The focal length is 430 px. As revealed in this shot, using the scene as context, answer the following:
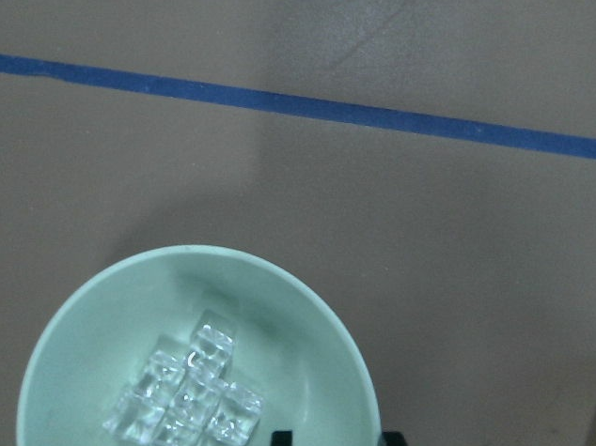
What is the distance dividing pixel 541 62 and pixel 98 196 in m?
0.232

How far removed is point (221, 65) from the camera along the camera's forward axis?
0.222 m

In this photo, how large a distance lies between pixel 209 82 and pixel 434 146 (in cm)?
11.8

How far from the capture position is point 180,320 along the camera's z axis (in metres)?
0.205

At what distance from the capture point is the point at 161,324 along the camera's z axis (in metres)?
0.203

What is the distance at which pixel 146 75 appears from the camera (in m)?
0.223

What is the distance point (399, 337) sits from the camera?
0.211 meters

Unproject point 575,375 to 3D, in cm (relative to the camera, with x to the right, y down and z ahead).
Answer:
(13.2, 7.3, 20.6)

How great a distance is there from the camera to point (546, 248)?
209mm

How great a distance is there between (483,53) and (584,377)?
0.539ft

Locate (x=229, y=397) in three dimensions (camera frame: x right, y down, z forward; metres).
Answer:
(-0.032, 0.083, 0.206)

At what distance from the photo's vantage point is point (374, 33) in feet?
0.718

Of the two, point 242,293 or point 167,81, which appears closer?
point 242,293

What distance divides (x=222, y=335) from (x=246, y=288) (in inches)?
1.14

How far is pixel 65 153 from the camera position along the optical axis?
22.4cm

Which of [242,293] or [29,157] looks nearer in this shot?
[242,293]

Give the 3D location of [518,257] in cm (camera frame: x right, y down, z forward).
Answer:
(10.7, 1.7, 21.0)

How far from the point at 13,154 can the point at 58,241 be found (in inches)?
2.05

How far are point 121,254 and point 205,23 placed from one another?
126 millimetres

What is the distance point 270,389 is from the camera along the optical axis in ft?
0.681
